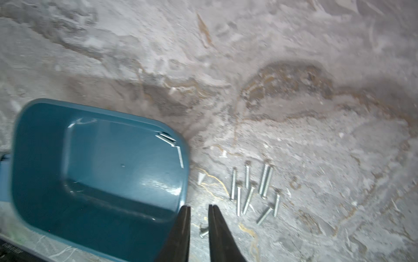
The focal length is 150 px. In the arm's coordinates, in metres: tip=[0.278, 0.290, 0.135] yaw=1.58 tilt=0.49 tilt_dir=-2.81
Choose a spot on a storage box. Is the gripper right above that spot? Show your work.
Storage box: pixel (102, 172)
Spot straight below the gripper: (217, 166)
Error right in the image ≈ -0.194 m
Error up in the image ≈ -0.018 m
Image right, in the arm's axes = (cos(yaw), sin(yaw)) = (cos(1.58), sin(1.58)) = (-0.009, 1.000)
Image up, in the arm's axes = (-sin(yaw), cos(yaw)) = (-1.000, -0.009)
Move = error right · image right + error up · image up = -0.194 · (-0.009, 1.000) + (-0.018) · (-1.000, -0.009) = (0.020, -0.194) m
Target = tip + move = (0.278, 0.290) + (0.020, -0.194) = (0.298, 0.096) m
Distance to move = √(0.020² + (-0.194)²) = 0.195 m
Lined up (within 0.02 m)? 0.195 ≥ 0.02, so no
